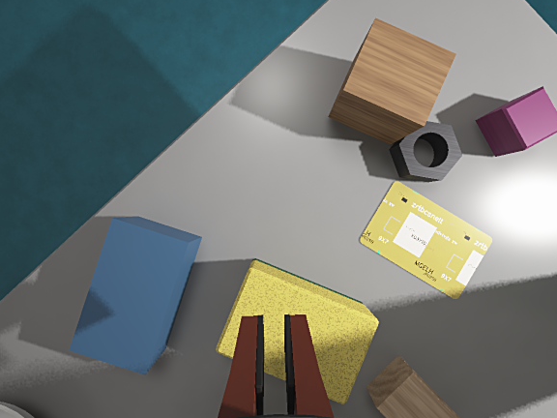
[request] What is the depth value of the sponge at pixel <327, 320>? Use m. A rough figure will do. Just the number.
[reply] 0.20
[request] Does the camera see the block at pixel <135, 293> at a greater distance than the card at pixel <425, 240>?
[reply] Nope.
[request] I want the one farther from the camera, the point at <144, 391> or the point at <243, 300>.
[reply] point at <144, 391>
[request] Where along the depth axis is the point at <372, 8>, counting from the camera? Use m. A rough figure will do. Just the number.
[reply] 0.24
[request] Guess how far the nut at pixel <440, 148> is from the lens. Use m. A rough figure will do. Just the number.
[reply] 0.23
[request] What is the distance between the camera and the point at <435, 306>? Use m. A rough figure will do. Just the number.
[reply] 0.24
[request] Pick the farther one: the point at <107, 287> or the point at <0, 5>.
[reply] point at <0, 5>
